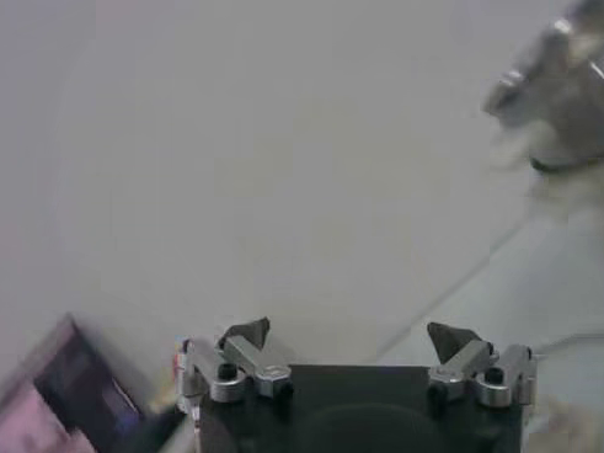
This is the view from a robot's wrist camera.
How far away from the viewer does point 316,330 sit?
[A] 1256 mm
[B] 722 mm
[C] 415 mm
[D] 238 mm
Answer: B
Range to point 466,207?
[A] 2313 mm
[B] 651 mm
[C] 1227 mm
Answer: B
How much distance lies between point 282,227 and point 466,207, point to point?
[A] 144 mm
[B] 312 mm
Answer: B
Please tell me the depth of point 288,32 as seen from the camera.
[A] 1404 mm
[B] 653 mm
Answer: B
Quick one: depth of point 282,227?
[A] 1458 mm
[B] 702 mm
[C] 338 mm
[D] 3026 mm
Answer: B
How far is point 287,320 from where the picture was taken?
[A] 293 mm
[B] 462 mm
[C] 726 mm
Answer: C
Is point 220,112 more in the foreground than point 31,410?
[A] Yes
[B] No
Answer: A
